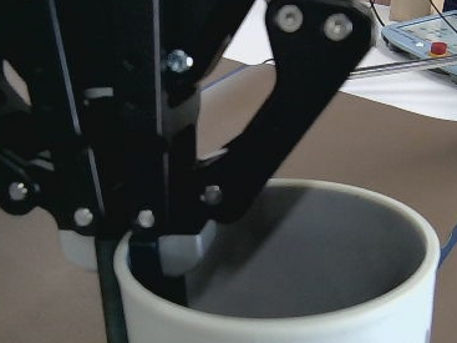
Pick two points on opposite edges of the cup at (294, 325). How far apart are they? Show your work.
True size: about 6.7 cm
Endpoints: (126, 325), (430, 325)
Size in the image = 430 - 126 = 304 px
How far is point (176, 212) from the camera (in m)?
0.162
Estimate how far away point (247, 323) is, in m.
0.110
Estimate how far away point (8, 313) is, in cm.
46.4
